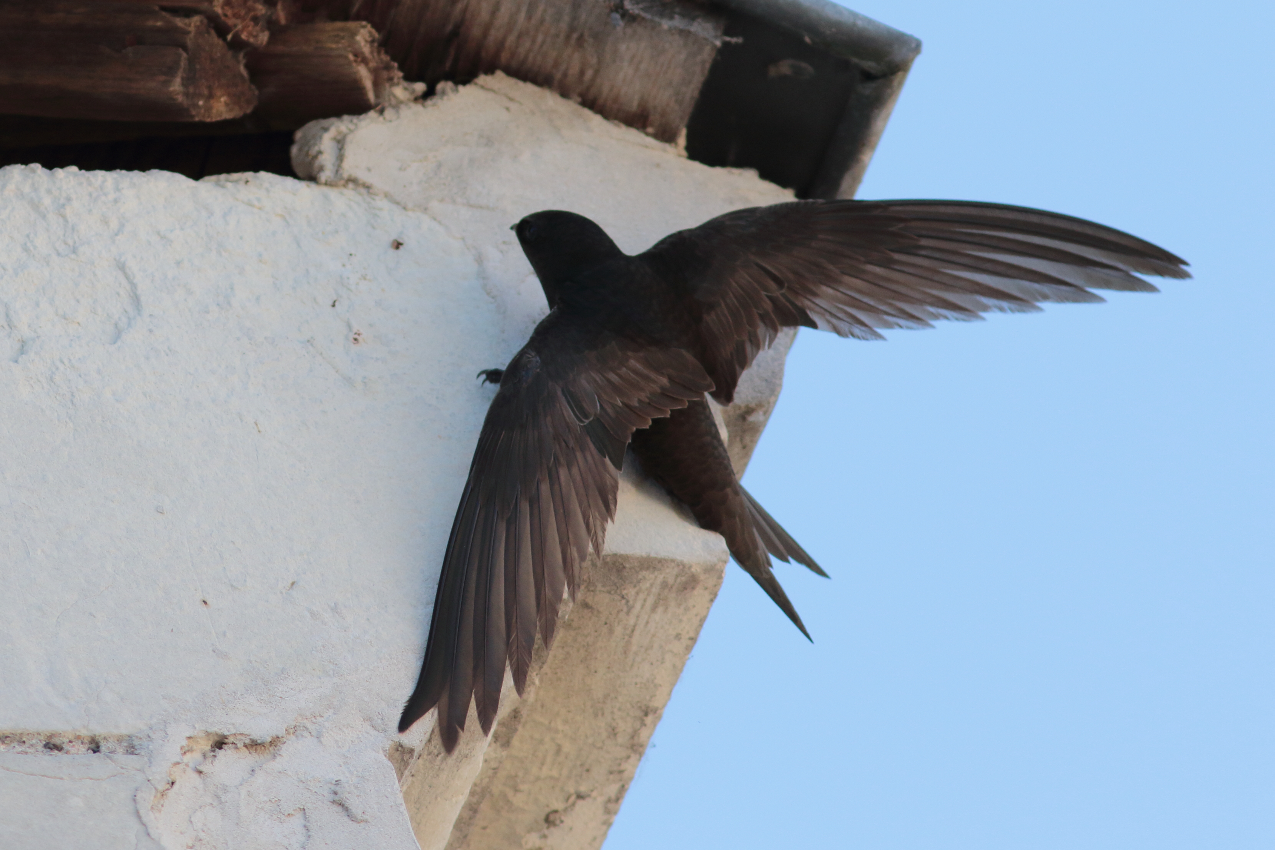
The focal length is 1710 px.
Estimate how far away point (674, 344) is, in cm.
54.8
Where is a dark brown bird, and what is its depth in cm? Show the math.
Position in the image: (667, 372)
Opposite edges: (399, 723), (1081, 220)
Span in the image = sqrt((1081 - 399)**2 + (723 - 220)**2) = 847 px
Physical span ~ 27.0 cm
Depth = focal length * physical span / span in the image = 1710 * 27.0 / 847 = 54.5 cm
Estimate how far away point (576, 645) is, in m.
0.54
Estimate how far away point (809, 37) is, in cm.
61.5
